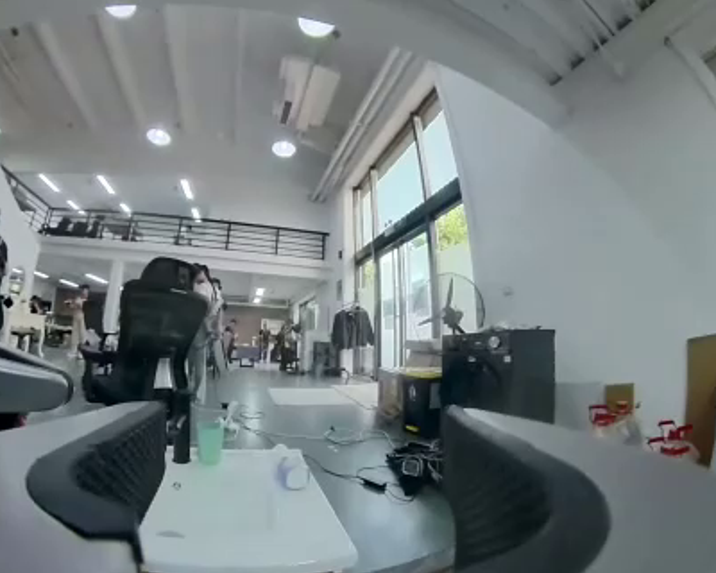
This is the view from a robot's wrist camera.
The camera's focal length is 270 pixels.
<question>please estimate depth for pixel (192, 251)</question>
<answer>20 feet</answer>
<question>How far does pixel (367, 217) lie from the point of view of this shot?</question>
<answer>21 feet</answer>
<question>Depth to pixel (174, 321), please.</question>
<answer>4 feet</answer>
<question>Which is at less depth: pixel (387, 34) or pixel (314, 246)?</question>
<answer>pixel (387, 34)</answer>
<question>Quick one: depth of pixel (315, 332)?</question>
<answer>23 feet</answer>
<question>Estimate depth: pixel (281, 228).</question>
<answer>24 feet</answer>
